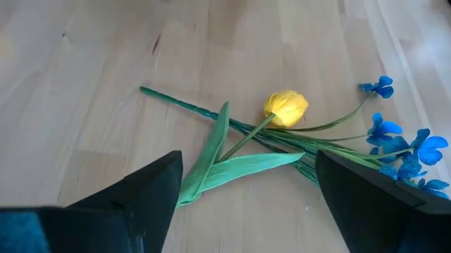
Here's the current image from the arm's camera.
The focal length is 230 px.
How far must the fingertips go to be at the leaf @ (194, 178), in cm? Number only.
7.4
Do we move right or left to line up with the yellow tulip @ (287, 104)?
right
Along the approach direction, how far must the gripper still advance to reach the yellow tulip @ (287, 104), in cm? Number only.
10.2
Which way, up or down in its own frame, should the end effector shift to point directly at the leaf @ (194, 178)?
down
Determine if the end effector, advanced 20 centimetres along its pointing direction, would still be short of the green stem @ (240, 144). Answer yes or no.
no
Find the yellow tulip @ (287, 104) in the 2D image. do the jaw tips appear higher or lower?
lower
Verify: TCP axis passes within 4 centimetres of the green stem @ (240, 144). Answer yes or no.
yes
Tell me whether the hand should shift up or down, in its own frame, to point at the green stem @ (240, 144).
down
